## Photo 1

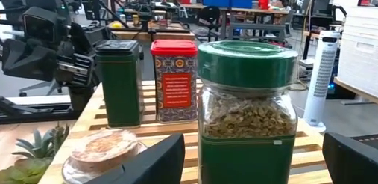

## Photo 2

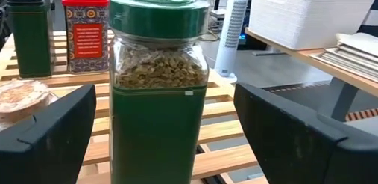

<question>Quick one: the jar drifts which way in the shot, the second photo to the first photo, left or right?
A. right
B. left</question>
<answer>A</answer>
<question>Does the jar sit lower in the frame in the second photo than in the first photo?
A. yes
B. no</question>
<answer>B</answer>
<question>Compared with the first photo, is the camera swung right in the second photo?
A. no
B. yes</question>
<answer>B</answer>
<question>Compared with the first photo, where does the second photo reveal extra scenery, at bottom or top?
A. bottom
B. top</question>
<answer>A</answer>
